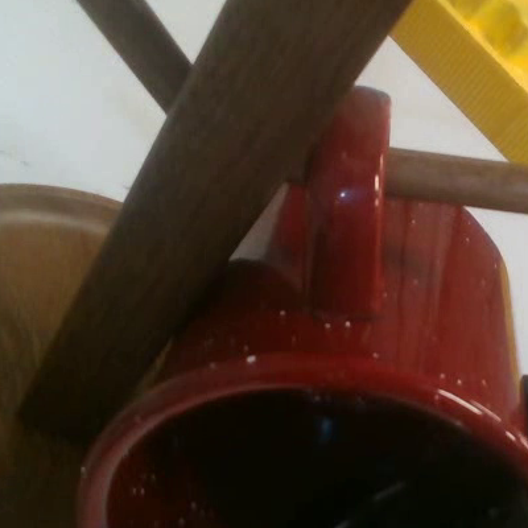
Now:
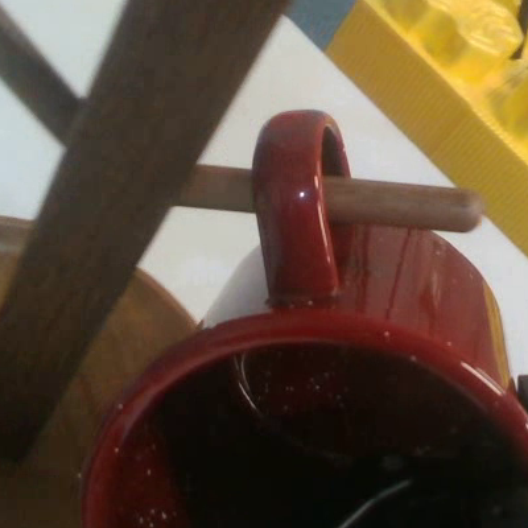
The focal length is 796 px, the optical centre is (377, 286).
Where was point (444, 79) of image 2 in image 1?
[504, 69]
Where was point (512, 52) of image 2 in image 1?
out of view
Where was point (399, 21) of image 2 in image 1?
[460, 9]
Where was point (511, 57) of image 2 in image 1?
out of view
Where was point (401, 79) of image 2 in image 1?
[460, 69]
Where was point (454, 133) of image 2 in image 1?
[513, 126]
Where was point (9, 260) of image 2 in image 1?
[77, 235]
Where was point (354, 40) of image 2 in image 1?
[412, 28]
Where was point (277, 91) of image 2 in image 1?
hidden
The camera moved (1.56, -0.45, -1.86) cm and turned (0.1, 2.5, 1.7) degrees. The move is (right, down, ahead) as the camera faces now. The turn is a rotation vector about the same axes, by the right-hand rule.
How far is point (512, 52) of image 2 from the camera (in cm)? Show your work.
In image 1: out of view, so can't triangulate
Depth by eye ≈ 83.0 cm
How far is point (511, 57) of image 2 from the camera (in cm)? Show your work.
In image 1: out of view, so can't triangulate
Depth by eye ≈ 86.0 cm
